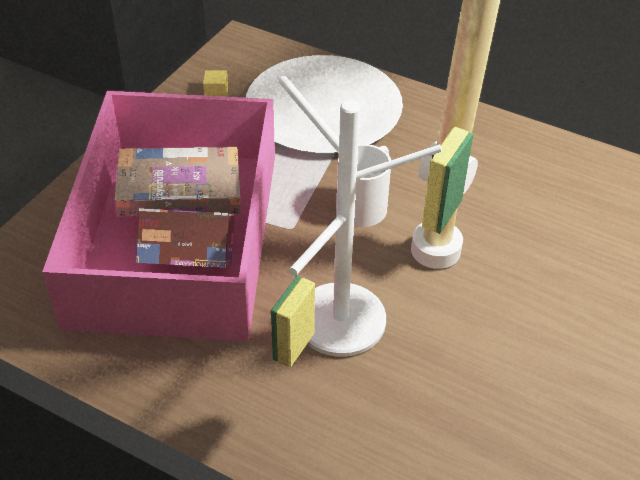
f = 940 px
> Distance between point [255, 406] and the sponge at [447, 180] please
(in cm) Digits only.
38
> Judging by depth only, is the plate at [326, 96] nearer to the viewer than the box at [185, 238]?
No.
> In three-dimensional space, how far apart are the box at [185, 238] and the plate at [326, 96] (cm)? Digits only.
47
> Estimate the distance from the camera to the sponge at [447, 180]. (in cm) Digits only.
111
> Determine the distance from point [385, 316] to point [291, 407]. (in cm) Digits only.
19
> Using depth, how far is point [364, 158] from point [544, 278] (cm)? Digits only.
32
> Does point [226, 66] appear deeper in the image than point [621, 295]?
Yes.
